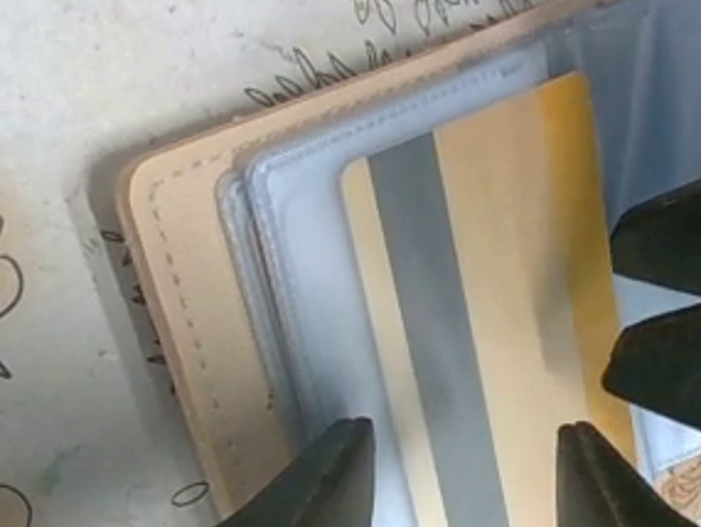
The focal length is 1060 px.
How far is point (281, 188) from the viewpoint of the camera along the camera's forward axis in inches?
5.71

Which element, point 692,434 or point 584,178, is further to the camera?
point 692,434

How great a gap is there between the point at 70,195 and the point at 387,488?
6.4cm

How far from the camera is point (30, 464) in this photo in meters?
0.13

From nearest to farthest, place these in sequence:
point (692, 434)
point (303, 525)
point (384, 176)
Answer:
1. point (303, 525)
2. point (384, 176)
3. point (692, 434)

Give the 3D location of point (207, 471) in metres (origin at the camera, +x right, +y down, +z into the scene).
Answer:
(-0.019, 0.028, 0.146)

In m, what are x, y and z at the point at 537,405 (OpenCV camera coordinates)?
(0.033, 0.025, 0.180)

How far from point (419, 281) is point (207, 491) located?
0.04m

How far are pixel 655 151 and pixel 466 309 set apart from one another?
58mm

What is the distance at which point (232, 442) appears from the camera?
0.15m

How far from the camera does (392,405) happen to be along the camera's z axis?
15.9 centimetres

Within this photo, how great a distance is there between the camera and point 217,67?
0.14 meters

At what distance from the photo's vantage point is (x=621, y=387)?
16.4 centimetres

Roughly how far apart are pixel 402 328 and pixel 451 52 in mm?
44

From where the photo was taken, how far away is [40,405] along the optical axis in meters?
0.13

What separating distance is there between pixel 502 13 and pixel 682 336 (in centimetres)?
6.1

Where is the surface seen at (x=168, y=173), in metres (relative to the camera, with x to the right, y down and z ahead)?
(-0.022, -0.011, 0.137)

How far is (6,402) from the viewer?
128 millimetres

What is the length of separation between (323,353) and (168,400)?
23 mm

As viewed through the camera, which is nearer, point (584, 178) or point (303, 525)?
point (303, 525)

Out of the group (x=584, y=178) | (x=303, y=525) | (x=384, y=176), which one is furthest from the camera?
(x=584, y=178)

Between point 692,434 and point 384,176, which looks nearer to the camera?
point 384,176

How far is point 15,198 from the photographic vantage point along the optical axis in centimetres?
12.7
